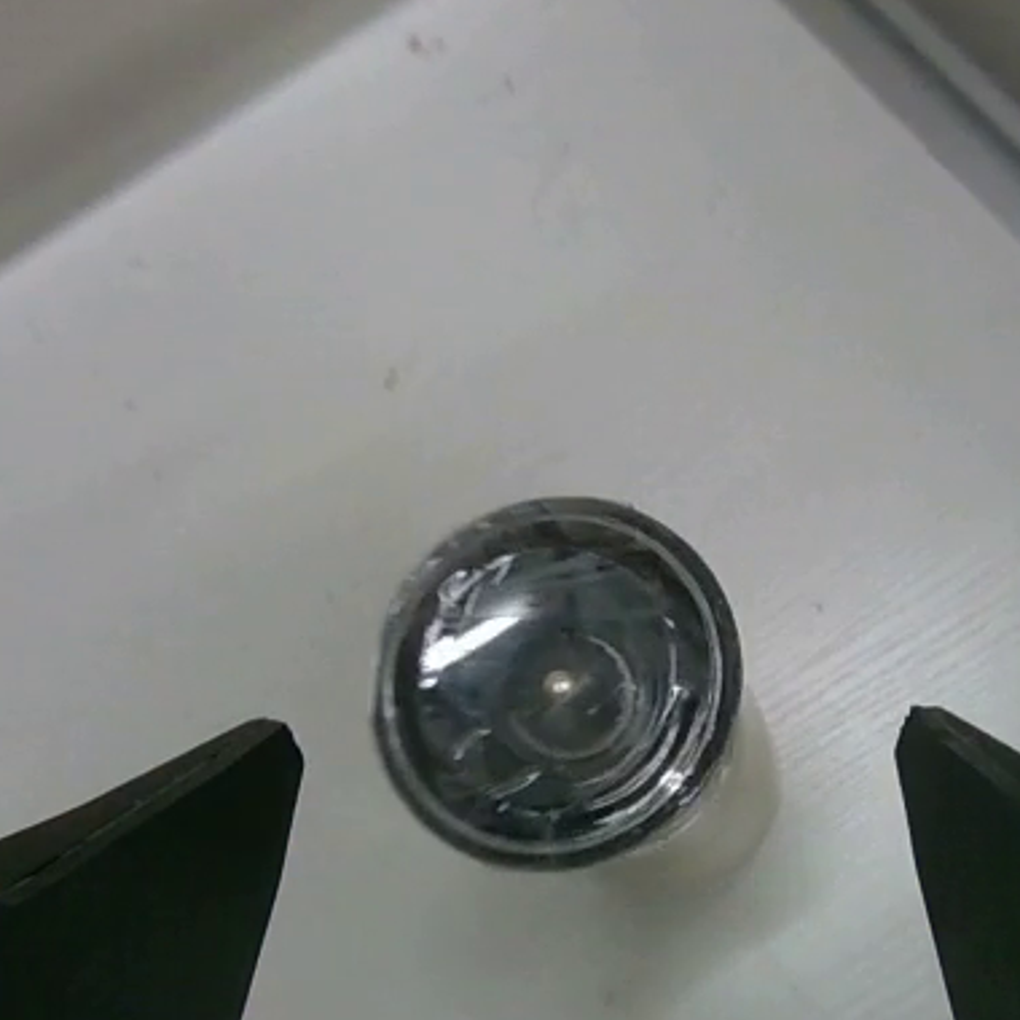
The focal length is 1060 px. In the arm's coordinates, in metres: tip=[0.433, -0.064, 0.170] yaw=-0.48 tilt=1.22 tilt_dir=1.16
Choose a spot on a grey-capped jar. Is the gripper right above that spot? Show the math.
Grey-capped jar: at (559, 683)
Where the gripper would land: (623, 765)
Gap right in the picture ≈ -0.010 m
Gap up in the picture ≈ 0.014 m
Picture right, in the arm's axes = (cos(yaw), sin(yaw)) = (cos(-0.48), sin(-0.48)) = (0.887, -0.462)
Picture up, in the arm's axes = (-sin(yaw), cos(yaw)) = (0.462, 0.887)
Move = gap right × picture right + gap up × picture up = -0.010 × (0.887, -0.462) + 0.014 × (0.462, 0.887) = (-0.002, 0.017) m
Goal = tip + move = (0.433, -0.064) + (-0.002, 0.017) = (0.431, -0.047) m
Length of the move = √((-0.002)² + 0.017²) = 0.017 m
Lined up (within 0.02 m)? 0.017 < 0.02, so yes
